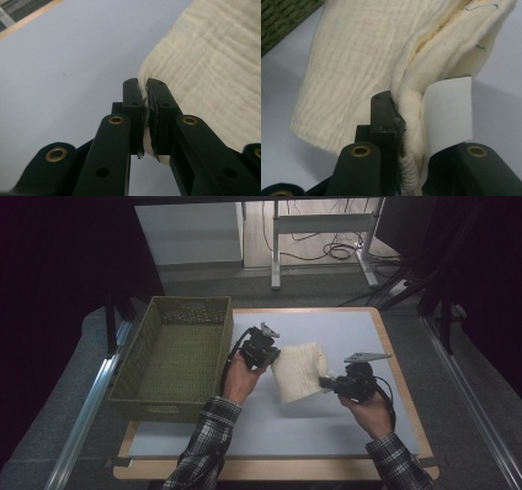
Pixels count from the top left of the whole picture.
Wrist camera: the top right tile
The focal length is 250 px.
1. i need the depth for the white label at pixel (447, 114)
Measure in millimetres. Tell me briefly.
I'd say 79mm.
2. Estimate the distance from the camera to the cloth at pixel (369, 34). Measure in millimetres. Tell me briefly.
It's about 150mm away.
3. How much is the width of the white label at pixel (447, 114)? Measure in millimetres. Tell me briefly.
About 15mm across.
4. Quick question, how long is the white label at pixel (447, 114)? Measure in millimetres. Tell me briefly.
Around 22mm, longest side.
